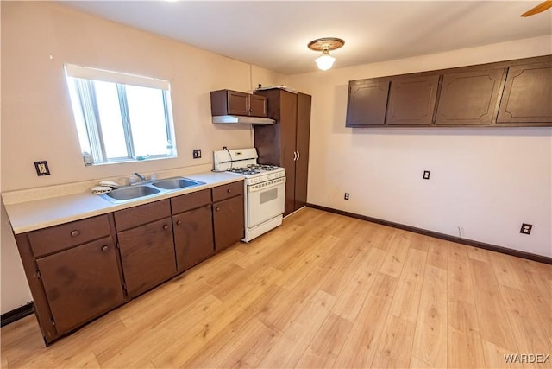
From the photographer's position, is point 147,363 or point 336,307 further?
point 336,307

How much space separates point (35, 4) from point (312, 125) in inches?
129

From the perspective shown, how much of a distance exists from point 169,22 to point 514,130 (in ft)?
12.1

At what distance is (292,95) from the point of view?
130 inches

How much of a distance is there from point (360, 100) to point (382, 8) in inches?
56.7

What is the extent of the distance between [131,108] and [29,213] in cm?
125

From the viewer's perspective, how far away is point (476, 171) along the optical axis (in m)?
2.66

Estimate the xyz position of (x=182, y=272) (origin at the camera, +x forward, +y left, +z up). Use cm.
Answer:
(224, 95, -89)

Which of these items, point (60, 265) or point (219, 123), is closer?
point (60, 265)

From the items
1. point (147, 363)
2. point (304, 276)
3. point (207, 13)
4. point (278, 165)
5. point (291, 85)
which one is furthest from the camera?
point (291, 85)

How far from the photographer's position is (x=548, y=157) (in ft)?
7.57

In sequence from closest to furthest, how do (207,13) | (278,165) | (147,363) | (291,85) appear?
(147,363)
(207,13)
(278,165)
(291,85)

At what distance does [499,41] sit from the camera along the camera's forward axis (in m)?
2.32

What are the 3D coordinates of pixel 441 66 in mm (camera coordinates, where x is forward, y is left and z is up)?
(2688, -2015, 1431)

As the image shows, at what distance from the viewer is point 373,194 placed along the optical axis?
3463 millimetres

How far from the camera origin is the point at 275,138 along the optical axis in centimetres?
328

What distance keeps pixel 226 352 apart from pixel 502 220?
3306 millimetres

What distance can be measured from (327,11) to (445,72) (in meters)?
1.67

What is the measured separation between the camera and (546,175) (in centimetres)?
235

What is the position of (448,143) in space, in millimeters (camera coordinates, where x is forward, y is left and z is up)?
(2764, -2170, 509)

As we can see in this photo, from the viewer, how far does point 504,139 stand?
2.46 m

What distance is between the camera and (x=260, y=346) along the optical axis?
151 cm

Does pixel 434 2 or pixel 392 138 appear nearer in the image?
pixel 434 2
